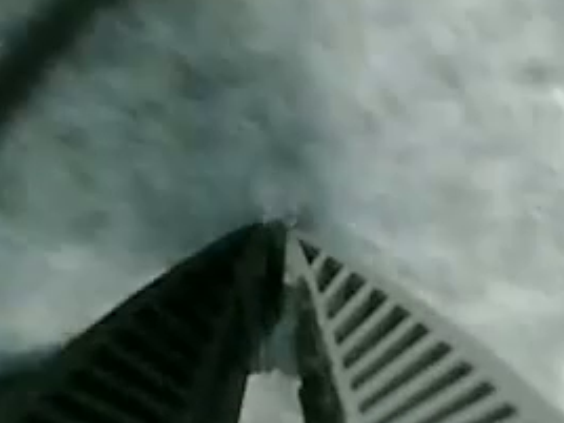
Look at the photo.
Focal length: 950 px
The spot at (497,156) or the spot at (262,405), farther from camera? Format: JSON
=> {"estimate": "spot at (262,405)"}
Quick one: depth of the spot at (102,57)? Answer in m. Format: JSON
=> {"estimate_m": 0.14}
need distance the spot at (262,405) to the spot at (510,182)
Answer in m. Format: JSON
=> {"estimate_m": 0.05}
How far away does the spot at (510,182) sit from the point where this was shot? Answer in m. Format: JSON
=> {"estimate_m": 0.13}
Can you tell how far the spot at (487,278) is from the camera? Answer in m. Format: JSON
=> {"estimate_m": 0.14}
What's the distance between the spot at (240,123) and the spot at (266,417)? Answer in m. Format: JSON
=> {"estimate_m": 0.05}
